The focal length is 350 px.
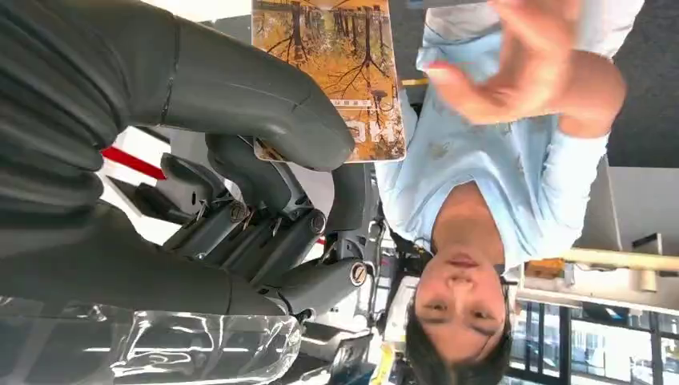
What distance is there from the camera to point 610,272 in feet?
7.277

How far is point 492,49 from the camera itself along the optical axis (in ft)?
2.206

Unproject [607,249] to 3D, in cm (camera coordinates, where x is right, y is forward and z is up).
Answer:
(151.5, 194.1, -30.5)

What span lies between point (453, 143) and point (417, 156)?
74mm

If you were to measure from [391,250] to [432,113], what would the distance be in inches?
51.75

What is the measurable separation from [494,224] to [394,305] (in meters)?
1.259

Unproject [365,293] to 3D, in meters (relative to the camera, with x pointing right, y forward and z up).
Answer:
(0.141, 1.907, -0.539)

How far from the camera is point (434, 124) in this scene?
2.291 feet

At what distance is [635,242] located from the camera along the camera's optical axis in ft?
6.430

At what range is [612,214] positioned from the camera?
1.937 metres

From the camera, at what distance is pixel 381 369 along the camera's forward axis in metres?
1.720

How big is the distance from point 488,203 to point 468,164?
3.28 inches

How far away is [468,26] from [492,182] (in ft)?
1.003

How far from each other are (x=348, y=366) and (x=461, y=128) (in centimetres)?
472.3

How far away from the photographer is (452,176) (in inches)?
25.85

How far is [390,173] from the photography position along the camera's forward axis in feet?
2.329

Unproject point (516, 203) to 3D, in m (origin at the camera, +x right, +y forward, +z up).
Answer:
(0.317, 0.620, -0.015)

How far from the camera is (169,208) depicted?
1.229 metres
